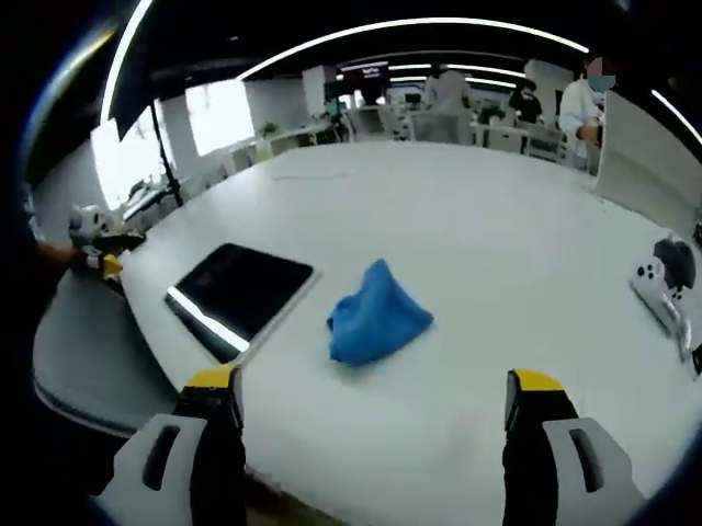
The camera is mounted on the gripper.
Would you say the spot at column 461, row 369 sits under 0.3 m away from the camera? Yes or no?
yes
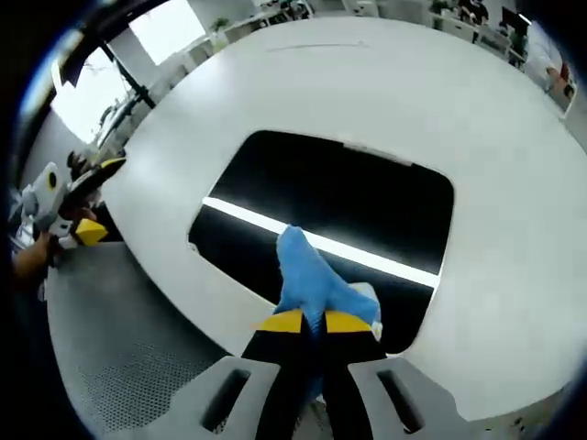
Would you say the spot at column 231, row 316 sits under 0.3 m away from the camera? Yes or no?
yes
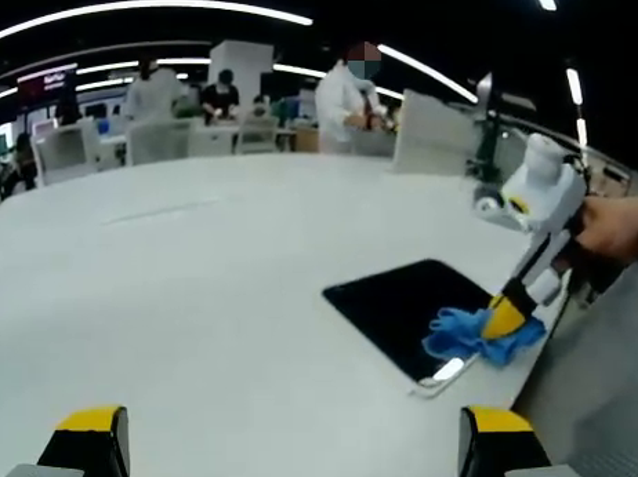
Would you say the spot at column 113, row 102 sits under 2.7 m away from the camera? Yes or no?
no
